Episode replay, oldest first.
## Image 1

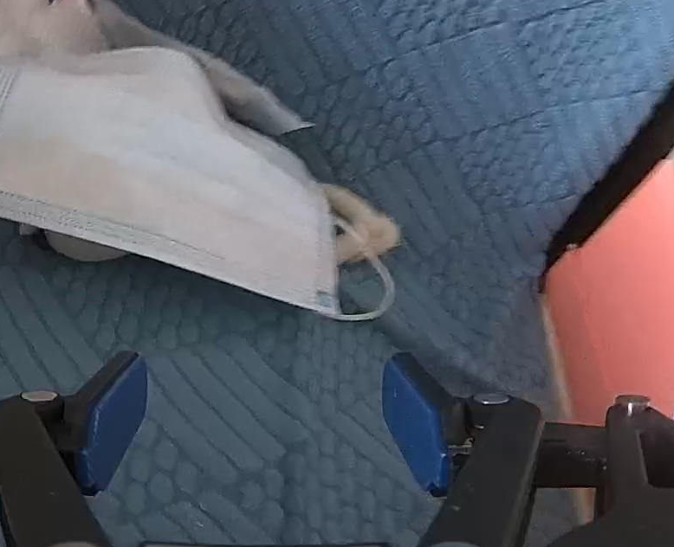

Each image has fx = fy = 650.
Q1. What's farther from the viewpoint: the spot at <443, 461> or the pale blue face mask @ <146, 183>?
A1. The pale blue face mask @ <146, 183>.

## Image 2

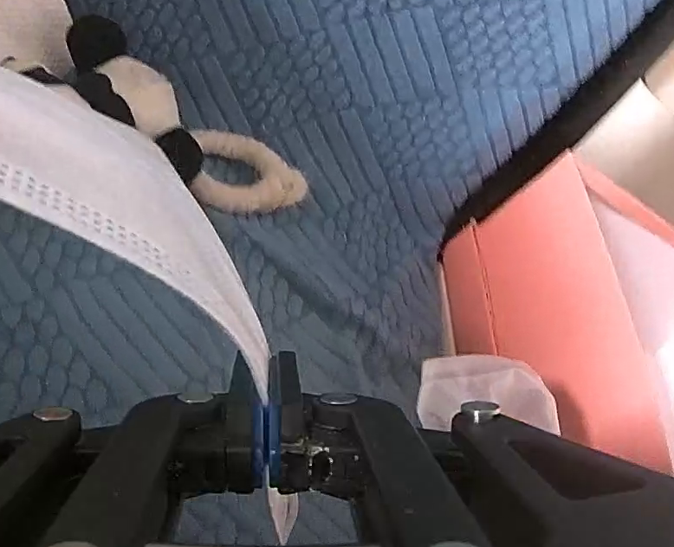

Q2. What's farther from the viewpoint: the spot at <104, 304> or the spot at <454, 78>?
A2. The spot at <454, 78>.

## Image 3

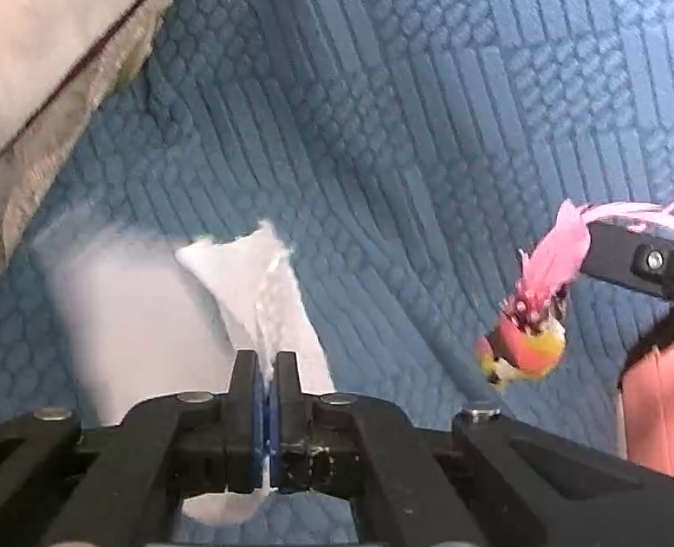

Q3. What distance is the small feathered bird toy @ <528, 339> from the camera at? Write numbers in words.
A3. Twenty-four centimetres.

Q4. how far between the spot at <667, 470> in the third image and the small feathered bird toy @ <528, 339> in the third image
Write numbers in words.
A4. Nineteen centimetres.

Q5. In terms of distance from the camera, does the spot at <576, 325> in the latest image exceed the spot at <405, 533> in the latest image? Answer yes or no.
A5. Yes.

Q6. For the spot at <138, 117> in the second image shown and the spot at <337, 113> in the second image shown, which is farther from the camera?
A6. The spot at <337, 113> in the second image shown.

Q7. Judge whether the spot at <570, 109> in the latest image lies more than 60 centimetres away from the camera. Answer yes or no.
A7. No.

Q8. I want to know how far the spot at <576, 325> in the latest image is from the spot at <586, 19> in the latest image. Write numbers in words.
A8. Twenty centimetres.

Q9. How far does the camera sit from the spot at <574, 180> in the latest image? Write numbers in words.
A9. Thirty-five centimetres.

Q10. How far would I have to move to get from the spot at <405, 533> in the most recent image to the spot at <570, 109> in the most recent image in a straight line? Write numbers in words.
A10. Thirty-one centimetres.

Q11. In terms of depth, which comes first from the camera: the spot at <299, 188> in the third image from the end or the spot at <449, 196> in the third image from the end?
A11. The spot at <299, 188> in the third image from the end.

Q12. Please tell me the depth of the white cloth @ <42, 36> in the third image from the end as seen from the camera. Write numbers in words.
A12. Twenty-six centimetres.

